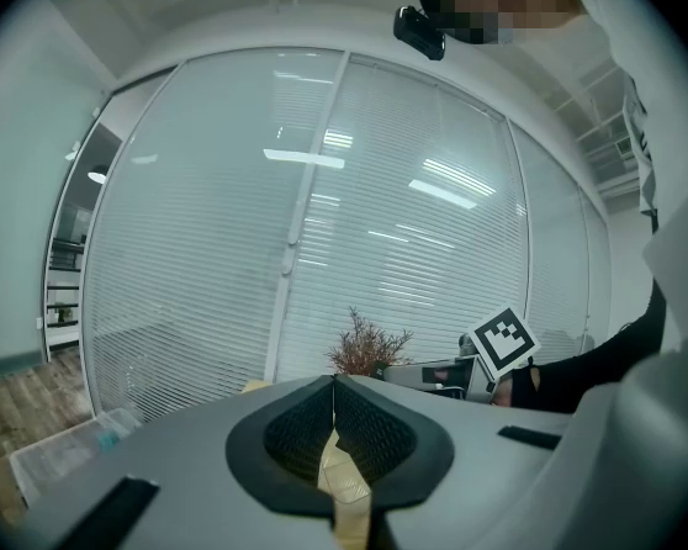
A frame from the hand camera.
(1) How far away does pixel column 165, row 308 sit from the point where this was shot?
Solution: approximately 50.6 centimetres
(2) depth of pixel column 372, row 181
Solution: approximately 63.8 centimetres
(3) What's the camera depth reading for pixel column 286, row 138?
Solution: approximately 60.6 centimetres
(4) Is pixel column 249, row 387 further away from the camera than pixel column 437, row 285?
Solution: no
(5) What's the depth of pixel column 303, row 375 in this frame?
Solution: approximately 56.2 centimetres
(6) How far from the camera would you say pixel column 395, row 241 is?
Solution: approximately 63.1 centimetres
